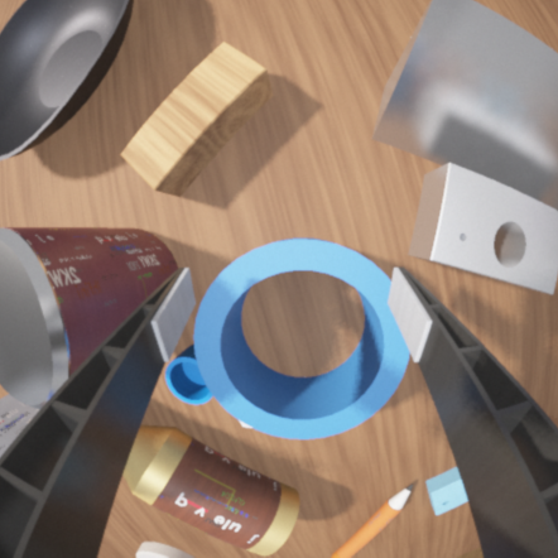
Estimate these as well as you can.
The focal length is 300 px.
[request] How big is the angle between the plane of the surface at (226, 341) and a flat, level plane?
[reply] 90°.
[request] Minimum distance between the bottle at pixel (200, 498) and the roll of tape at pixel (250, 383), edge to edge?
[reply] 58 millimeters.
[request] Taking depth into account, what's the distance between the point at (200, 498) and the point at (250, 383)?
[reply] 88 millimeters.
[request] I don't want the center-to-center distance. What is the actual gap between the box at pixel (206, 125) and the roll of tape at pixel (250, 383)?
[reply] 57 millimeters.
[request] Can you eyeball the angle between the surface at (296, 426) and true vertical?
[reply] 88°.
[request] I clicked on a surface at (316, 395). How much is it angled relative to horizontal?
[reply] 90°.
